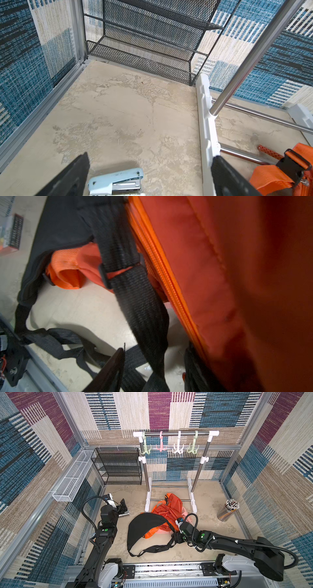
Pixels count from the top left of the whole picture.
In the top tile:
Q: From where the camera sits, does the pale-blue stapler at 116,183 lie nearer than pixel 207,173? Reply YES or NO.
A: YES
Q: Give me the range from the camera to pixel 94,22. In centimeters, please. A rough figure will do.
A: 46cm
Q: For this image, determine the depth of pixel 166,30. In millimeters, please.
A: 451mm
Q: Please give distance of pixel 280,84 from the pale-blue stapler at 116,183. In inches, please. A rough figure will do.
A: 25in
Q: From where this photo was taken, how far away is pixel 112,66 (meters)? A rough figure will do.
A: 0.53m
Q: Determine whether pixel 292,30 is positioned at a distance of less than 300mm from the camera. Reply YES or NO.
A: NO
